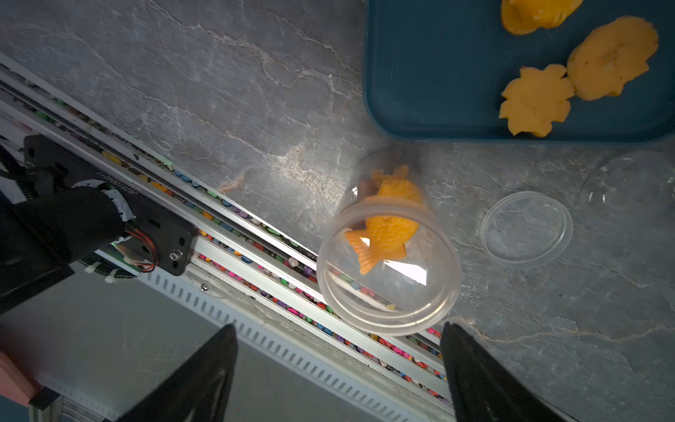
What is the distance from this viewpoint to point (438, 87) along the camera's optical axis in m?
0.180

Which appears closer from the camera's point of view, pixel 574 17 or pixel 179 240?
pixel 574 17

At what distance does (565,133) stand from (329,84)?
7.20 inches

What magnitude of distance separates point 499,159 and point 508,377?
6.80 inches

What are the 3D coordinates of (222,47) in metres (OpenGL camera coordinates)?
(-0.098, 0.123, -0.198)

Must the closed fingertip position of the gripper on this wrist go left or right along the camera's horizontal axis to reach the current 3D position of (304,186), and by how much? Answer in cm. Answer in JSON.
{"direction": "left", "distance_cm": 3.4}

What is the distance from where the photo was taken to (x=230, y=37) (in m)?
0.194

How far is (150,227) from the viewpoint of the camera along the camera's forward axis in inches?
10.49

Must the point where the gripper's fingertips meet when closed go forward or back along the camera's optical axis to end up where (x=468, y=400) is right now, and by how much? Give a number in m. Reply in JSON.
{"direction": "back", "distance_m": 0.017}

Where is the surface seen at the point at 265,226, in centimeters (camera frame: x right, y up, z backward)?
(-7.9, -2.1, -25.4)

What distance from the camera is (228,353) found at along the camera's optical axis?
0.091 m

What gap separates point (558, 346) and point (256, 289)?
0.337 m

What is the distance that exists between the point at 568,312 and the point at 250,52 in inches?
14.56

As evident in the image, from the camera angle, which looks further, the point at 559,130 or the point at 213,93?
the point at 213,93

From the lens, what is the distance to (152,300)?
12.59 inches

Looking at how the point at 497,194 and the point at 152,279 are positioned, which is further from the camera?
the point at 152,279

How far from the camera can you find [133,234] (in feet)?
0.874

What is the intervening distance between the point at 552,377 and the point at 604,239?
0.163 metres

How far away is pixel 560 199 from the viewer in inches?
7.74

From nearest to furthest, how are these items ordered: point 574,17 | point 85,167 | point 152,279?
1. point 574,17
2. point 85,167
3. point 152,279

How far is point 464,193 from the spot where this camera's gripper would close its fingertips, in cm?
16.7

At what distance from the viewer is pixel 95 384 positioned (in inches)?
16.54

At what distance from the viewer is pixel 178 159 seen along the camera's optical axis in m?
0.243

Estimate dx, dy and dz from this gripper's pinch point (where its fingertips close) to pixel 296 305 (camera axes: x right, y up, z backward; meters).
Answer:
(-0.053, -0.063, -0.191)

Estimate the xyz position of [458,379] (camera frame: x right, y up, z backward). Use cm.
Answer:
(4.1, -5.6, -8.2)

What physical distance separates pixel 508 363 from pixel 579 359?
67 millimetres

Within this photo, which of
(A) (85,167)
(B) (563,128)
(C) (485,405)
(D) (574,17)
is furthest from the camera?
(A) (85,167)
